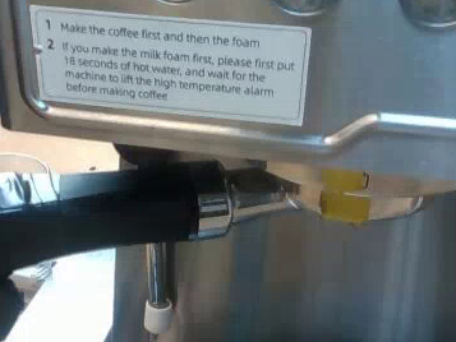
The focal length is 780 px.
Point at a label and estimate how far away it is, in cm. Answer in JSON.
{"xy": [173, 63], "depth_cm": 19.4}
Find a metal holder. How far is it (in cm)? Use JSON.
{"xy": [275, 199], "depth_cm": 26.2}
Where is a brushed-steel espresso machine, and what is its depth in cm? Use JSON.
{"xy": [281, 12], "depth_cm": 18.2}
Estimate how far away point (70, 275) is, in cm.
45.9
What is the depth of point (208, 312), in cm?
37.2
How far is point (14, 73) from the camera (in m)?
0.205
